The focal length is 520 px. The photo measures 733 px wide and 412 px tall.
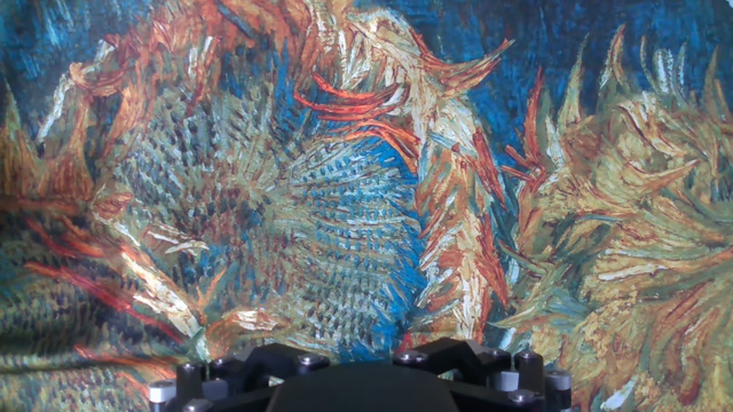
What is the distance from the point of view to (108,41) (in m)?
0.414

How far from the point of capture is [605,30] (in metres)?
0.419

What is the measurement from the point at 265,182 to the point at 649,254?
317 millimetres

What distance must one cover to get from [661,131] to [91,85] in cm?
45.9

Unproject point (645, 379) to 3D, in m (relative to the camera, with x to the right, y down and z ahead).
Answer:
(0.224, 0.145, 0.423)

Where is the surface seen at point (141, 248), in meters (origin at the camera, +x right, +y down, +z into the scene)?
(-0.181, 0.038, 0.411)

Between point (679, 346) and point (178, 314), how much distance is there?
406mm

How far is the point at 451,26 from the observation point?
416 millimetres

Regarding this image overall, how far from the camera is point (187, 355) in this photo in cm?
41.1

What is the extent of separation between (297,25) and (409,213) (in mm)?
176

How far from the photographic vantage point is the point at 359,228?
416 millimetres

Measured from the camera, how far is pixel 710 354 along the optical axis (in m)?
0.425

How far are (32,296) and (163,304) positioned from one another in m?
0.104

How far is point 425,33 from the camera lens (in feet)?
1.364

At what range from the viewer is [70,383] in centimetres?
41.1

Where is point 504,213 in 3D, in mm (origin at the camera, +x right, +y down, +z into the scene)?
(108, 10, 417)

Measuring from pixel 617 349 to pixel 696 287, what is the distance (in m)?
0.082

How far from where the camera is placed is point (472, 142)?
0.416 m
